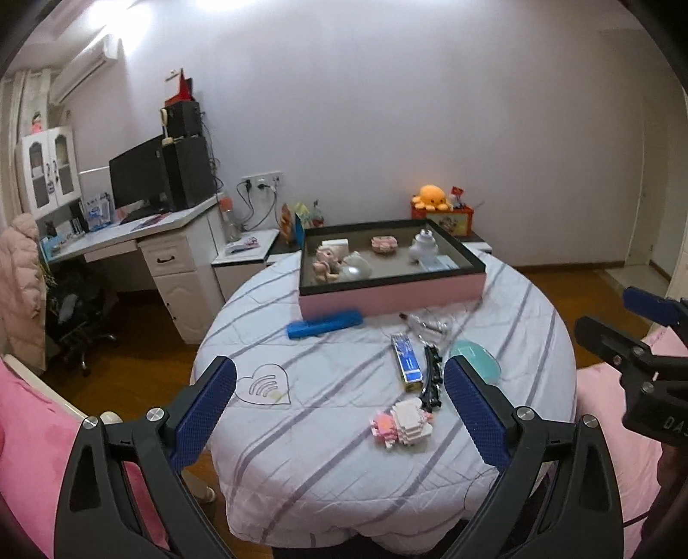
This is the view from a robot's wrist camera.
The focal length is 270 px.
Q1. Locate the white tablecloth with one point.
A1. <327, 465>

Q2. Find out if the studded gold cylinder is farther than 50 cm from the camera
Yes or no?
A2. no studded gold cylinder visible

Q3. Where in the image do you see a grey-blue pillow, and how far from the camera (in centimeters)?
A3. no grey-blue pillow in this image

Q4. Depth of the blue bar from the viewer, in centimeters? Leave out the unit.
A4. 29.9

